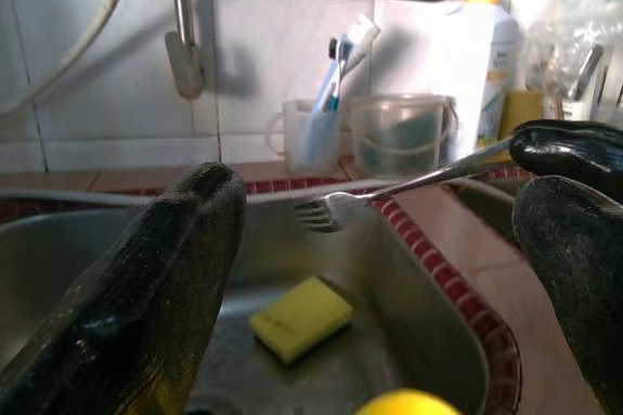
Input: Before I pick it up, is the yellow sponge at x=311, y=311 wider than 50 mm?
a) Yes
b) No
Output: a
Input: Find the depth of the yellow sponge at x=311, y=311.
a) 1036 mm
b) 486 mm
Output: b
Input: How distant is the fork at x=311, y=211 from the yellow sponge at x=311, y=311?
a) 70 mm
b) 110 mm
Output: b
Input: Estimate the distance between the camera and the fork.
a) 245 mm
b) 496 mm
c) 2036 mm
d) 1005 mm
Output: b
